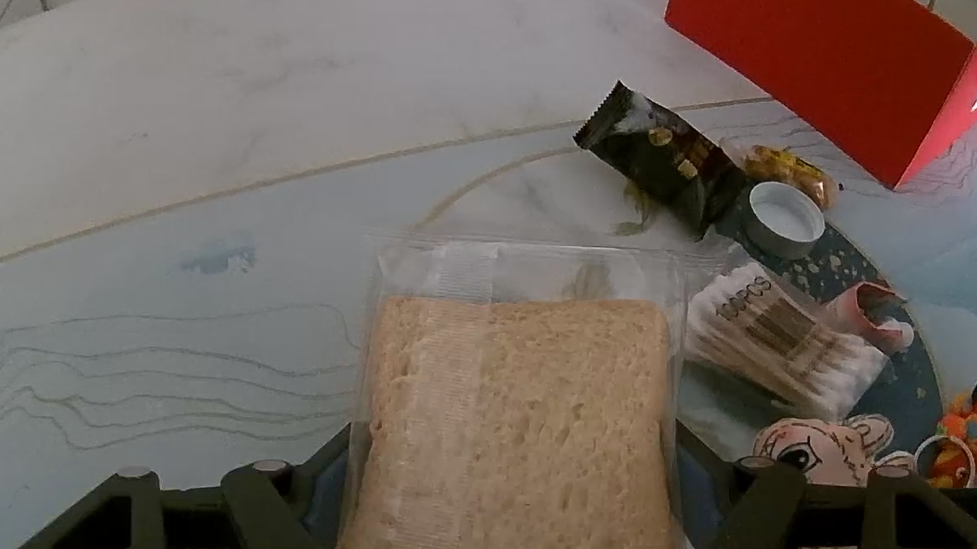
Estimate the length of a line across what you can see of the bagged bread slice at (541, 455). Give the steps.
Actual size ≈ 6.4 cm
Edge pixels: (367, 457), (662, 454)
Apparent size = √((662 − 367)² + (457 − 454)²) = 295 px
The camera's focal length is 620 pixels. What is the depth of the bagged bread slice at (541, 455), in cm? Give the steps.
Distance from the camera = focal length × actual size / apparent size = 620 × 6.4 / 295 = 13.5 cm
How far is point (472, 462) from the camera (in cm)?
12.6
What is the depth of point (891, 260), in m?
0.280
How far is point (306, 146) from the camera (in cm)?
28.9
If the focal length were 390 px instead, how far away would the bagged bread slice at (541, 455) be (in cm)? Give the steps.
Distance from the camera = focal length × actual size / apparent size = 390 × 6.4 / 295 = 8.5 cm
